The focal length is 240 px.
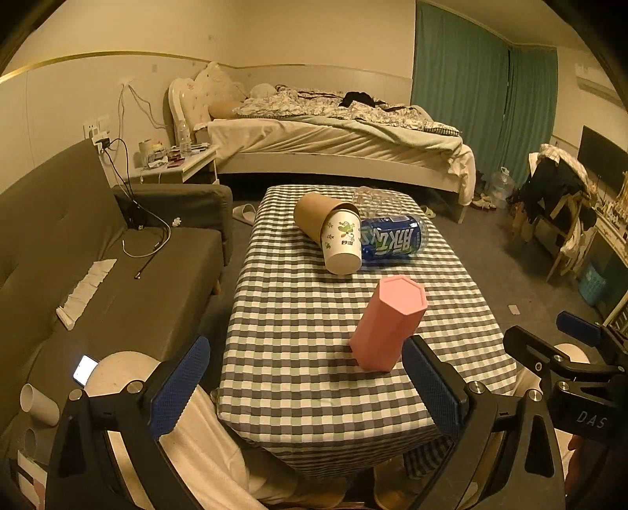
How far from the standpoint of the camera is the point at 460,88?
1.971 meters

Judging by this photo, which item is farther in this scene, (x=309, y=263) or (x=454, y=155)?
(x=454, y=155)

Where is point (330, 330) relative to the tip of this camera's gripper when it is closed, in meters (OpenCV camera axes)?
(0.031, 0.040, 0.158)

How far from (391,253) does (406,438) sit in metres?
0.271

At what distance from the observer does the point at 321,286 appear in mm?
343

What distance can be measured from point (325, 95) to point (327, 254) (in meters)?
2.177

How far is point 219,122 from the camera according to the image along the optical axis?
4.282 feet

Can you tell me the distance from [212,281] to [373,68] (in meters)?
2.863

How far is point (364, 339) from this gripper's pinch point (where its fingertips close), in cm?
12.7

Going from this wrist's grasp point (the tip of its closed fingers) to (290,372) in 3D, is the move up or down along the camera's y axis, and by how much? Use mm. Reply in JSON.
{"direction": "down", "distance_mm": 77}

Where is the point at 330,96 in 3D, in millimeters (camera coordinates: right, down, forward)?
(231, -1598, 1822)

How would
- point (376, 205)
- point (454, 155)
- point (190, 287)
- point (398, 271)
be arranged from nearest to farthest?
point (398, 271) < point (376, 205) < point (190, 287) < point (454, 155)

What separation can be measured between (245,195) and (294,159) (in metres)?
0.489

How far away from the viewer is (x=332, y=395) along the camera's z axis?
0.733 ft

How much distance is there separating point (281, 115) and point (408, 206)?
1.186m

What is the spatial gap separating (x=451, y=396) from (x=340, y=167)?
1.537 m

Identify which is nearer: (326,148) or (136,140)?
(136,140)

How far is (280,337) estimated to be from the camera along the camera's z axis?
27.7 centimetres

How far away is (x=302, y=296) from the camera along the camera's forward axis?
0.327 metres

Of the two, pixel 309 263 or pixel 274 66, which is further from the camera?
pixel 274 66

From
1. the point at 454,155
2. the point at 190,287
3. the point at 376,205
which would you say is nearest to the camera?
the point at 376,205

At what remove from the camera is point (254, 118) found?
1.347 m

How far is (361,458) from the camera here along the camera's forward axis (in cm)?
22.8

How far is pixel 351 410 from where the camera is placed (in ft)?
0.689

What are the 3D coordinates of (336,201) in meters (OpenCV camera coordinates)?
(0.049, -0.106, 0.366)

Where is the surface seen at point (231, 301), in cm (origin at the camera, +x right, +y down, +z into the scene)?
(-30.3, 13.5, 95.4)

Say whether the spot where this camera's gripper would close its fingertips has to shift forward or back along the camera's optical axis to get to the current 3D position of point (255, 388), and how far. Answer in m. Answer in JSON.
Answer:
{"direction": "forward", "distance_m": 0.095}
